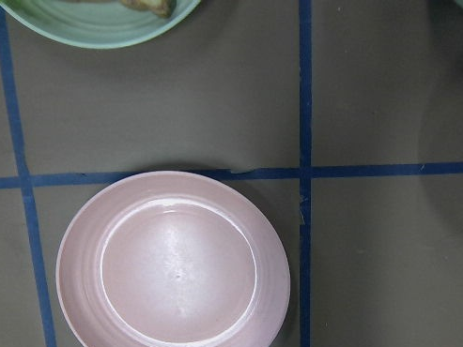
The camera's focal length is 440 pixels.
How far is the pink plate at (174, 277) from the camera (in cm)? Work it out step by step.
Real size ≈ 20.6 cm
Opposite edges: (58, 256), (287, 300)
Size in pixels = √((287 − 58)² + (300 − 256)²) = 233 px
Depth = focal length × real size / size in pixels = 440 × 20.6 / 233 = 38.9 cm
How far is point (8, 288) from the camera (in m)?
0.41
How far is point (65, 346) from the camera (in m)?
0.42
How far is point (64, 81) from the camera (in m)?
0.36
